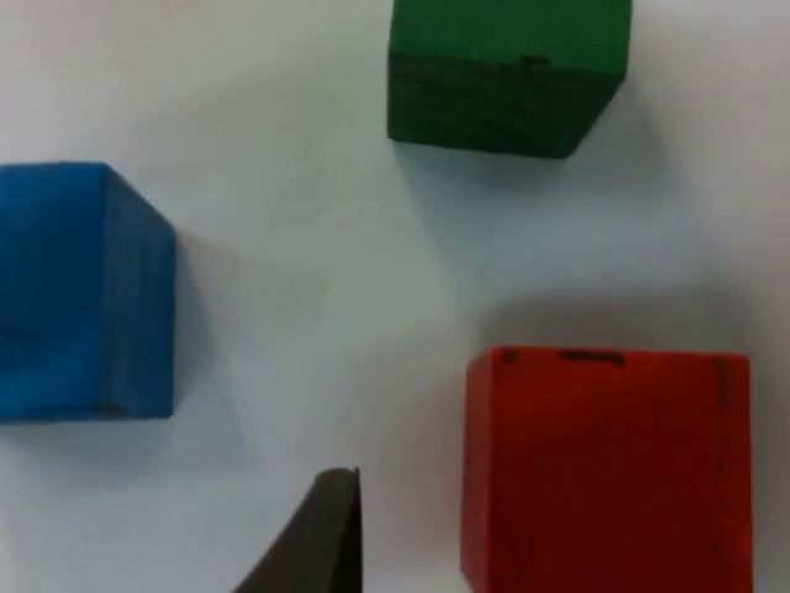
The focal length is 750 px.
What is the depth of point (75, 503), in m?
0.182
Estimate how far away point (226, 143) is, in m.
0.195
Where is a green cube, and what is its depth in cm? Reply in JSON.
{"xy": [506, 71], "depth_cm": 15.3}
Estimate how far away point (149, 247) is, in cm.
17.1
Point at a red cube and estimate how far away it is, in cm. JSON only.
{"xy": [607, 468], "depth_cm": 13.6}
